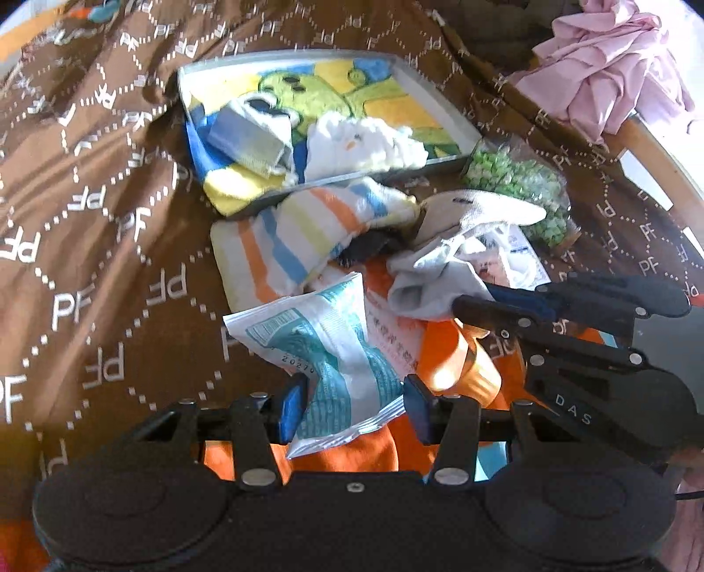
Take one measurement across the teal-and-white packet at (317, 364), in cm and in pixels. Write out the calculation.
Actual size ≈ 7.2 cm
Edge pixels: (292, 297), (346, 442)
Size in pixels = √((346 − 292)² + (442 − 297)²) = 155 px
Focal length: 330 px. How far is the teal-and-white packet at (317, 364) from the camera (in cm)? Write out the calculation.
Distance from the camera = focal length × actual size ÷ size in pixels = 330 × 7.2 ÷ 155 = 15.3 cm
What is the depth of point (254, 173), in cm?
29.6
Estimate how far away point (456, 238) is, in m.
0.185
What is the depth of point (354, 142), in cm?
30.3
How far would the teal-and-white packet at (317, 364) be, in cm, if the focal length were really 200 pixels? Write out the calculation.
Distance from the camera = focal length × actual size ÷ size in pixels = 200 × 7.2 ÷ 155 = 9.3 cm
